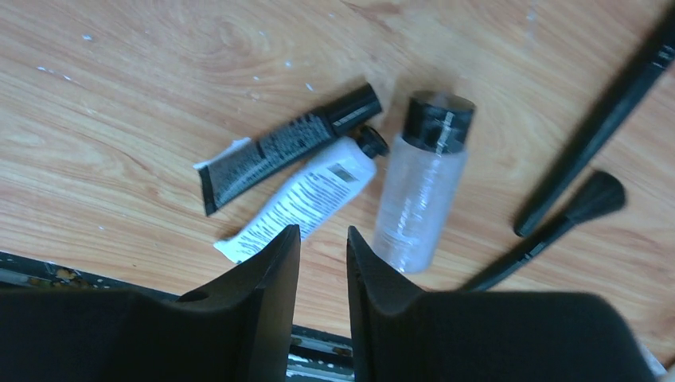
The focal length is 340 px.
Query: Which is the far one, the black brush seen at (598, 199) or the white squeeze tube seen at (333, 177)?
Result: The black brush.
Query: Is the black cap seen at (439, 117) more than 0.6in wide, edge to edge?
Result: Yes.
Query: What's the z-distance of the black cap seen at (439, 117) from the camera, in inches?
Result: 5.6in.
